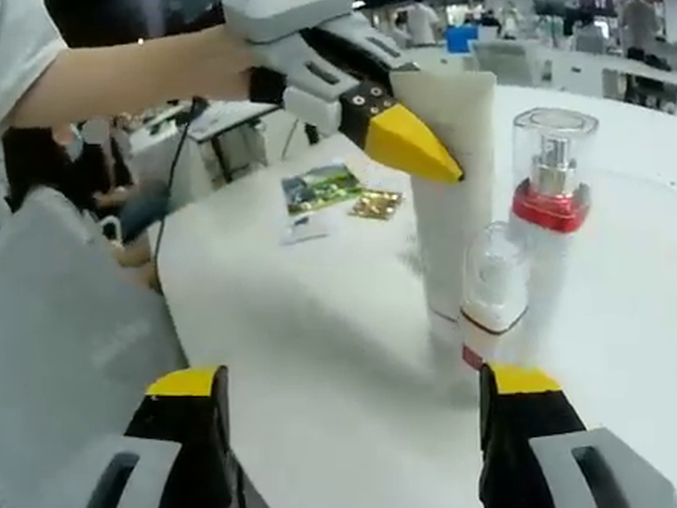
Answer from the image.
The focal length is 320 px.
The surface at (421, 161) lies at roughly 0.143 metres from the camera.
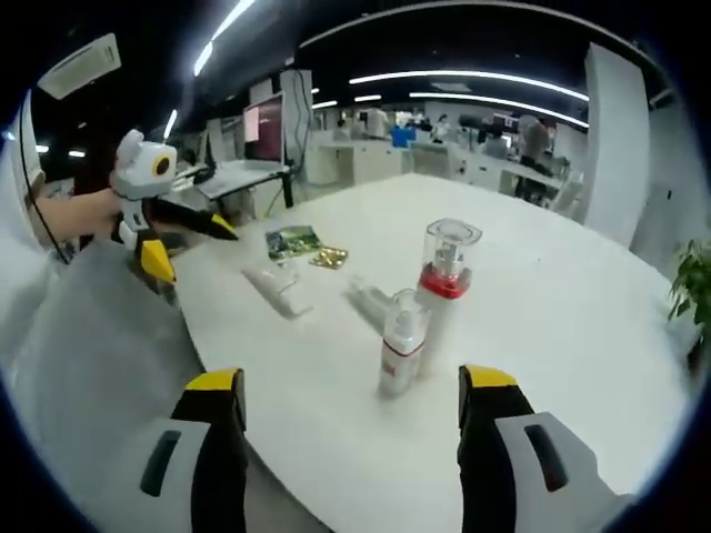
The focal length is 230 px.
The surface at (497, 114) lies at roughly 3.468 metres from the camera.
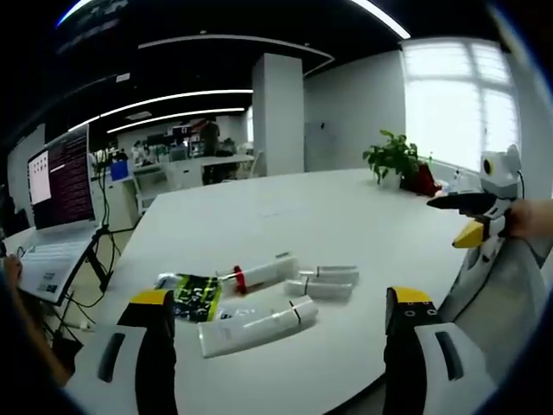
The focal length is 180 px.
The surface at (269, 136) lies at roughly 2.866 metres from the camera.
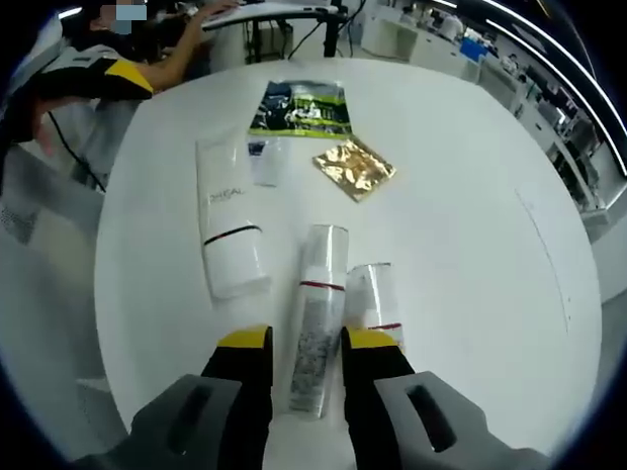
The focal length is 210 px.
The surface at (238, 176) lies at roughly 0.156 metres from the camera.
